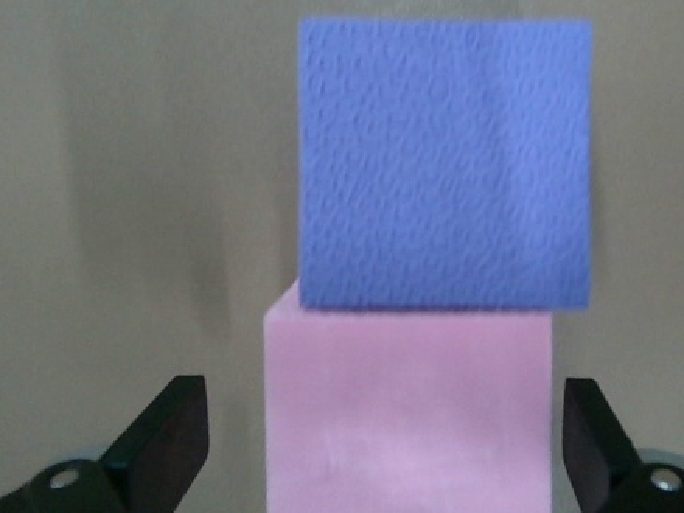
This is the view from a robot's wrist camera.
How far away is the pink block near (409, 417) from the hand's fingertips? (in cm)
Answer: 4.4
